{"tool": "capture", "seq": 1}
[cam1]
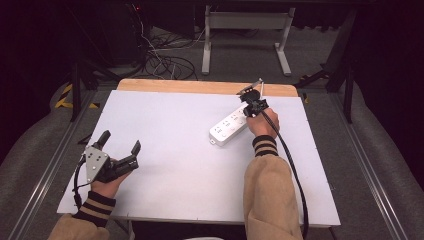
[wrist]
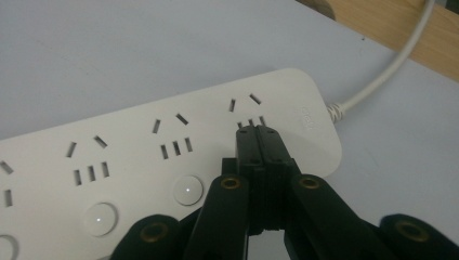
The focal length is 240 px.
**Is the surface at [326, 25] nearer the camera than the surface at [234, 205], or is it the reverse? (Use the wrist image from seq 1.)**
The surface at [234, 205]

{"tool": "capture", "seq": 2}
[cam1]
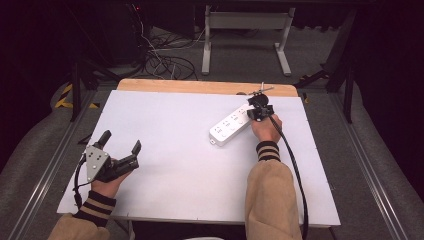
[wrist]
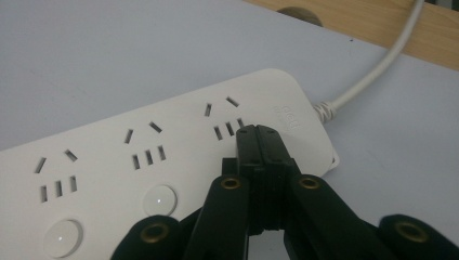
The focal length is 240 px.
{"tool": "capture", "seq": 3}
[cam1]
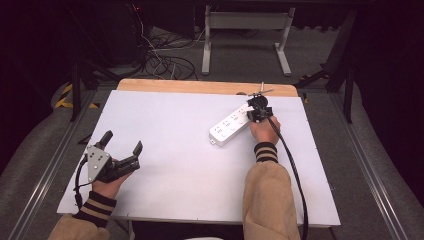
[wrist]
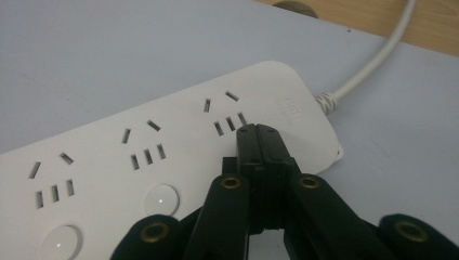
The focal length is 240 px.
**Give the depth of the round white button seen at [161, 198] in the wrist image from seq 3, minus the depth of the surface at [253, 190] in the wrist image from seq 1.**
1.3 inches

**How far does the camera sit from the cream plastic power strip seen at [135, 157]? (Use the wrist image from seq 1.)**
Around 4.8 inches

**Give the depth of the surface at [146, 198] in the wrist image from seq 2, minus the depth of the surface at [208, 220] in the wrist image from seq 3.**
2.1 inches

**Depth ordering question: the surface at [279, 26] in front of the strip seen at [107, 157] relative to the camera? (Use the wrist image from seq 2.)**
No

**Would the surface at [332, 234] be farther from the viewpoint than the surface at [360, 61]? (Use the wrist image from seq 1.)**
No

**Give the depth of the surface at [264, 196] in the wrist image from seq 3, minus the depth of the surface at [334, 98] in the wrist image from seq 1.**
-4.2 inches

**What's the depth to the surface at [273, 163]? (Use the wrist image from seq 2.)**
Around 2.9 inches

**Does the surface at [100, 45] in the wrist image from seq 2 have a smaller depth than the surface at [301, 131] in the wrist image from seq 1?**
No

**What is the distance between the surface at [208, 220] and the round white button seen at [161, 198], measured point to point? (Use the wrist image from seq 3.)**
Around 2.2 inches

